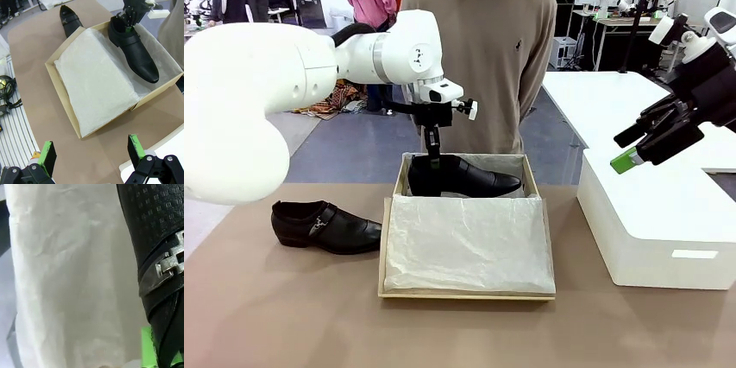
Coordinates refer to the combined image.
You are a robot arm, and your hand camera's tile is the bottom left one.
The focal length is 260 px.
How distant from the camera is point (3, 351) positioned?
1.335 metres

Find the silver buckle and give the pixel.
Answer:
(173, 262)

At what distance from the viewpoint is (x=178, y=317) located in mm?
96

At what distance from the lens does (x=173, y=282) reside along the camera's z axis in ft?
0.315

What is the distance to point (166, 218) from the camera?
10.2 cm

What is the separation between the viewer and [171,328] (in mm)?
98

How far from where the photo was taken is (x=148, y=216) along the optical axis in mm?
109
